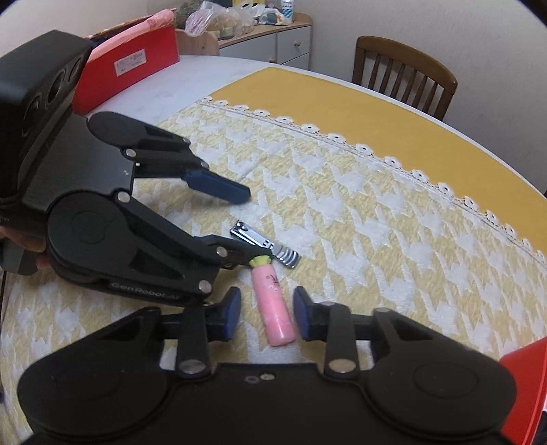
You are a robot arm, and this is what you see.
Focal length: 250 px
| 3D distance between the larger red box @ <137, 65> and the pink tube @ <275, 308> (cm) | 57 |
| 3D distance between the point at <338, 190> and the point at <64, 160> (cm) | 22 |
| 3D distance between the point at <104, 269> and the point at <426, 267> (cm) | 22 |
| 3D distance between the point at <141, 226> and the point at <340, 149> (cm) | 23 |
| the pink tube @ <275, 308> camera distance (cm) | 16 |
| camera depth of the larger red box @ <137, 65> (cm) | 42 |
